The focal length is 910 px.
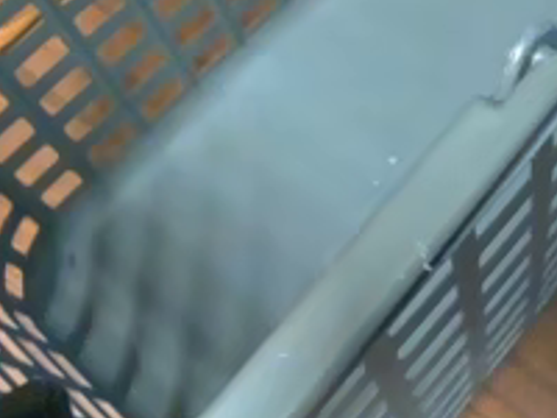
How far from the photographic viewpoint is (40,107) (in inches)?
18.00

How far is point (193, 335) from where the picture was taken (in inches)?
18.52

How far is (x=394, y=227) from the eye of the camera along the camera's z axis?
0.184m

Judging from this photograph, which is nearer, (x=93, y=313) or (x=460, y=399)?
(x=460, y=399)

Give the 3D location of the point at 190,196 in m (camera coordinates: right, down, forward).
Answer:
(-0.044, -0.008, 0.504)

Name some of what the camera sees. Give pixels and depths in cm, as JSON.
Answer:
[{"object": "grey basket", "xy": [391, 87], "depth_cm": 50.3}]

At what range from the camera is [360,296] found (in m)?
0.180

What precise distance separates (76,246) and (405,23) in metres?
0.217

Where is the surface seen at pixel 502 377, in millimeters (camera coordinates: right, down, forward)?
(108, 81, 433)

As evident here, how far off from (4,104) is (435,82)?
219 mm

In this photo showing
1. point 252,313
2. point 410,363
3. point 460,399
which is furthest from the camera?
point 252,313

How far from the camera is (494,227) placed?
24.9 cm

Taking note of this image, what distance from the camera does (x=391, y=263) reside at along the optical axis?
182mm

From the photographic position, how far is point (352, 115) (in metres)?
0.501

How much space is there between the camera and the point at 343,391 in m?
0.234

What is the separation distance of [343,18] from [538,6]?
11.6 centimetres

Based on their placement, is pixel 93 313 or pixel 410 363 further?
pixel 93 313

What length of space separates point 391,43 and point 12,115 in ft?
0.672
